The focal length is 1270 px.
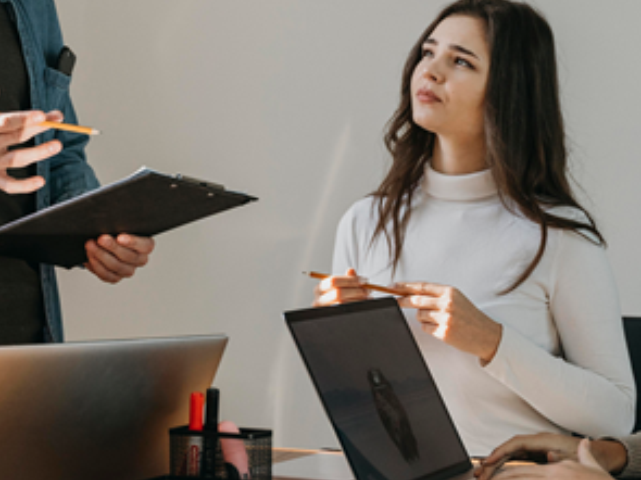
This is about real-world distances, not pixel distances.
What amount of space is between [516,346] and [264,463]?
2.27 ft

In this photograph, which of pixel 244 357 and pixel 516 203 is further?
pixel 244 357

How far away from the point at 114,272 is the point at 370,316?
1.32 ft

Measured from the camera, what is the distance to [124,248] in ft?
5.85

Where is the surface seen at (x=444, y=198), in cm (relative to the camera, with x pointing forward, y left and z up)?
(241, -22, 8)

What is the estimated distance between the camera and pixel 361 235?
2.44 metres

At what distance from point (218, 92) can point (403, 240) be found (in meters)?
1.44

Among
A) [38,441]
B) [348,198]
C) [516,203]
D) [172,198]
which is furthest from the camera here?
[348,198]

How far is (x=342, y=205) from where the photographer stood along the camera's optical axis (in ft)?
11.7

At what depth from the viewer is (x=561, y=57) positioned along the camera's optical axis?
3.42 meters

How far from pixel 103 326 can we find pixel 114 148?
544 millimetres

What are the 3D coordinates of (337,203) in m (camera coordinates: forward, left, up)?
(3.58, -0.04, 0.10)

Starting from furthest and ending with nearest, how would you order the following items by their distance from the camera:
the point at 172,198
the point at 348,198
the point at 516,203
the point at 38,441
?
1. the point at 348,198
2. the point at 516,203
3. the point at 172,198
4. the point at 38,441

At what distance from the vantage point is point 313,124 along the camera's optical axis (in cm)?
360

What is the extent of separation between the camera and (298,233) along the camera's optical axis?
362 cm

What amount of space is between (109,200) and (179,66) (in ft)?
7.25

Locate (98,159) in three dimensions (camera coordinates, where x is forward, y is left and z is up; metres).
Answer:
(3.77, 0.66, 0.24)

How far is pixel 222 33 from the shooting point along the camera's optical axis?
3.67 m

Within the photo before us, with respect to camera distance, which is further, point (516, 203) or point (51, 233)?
point (516, 203)

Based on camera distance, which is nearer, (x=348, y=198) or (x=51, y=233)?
(x=51, y=233)

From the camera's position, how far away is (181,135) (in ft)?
12.2

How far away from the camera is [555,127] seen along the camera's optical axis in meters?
2.40

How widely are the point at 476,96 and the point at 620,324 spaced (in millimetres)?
484
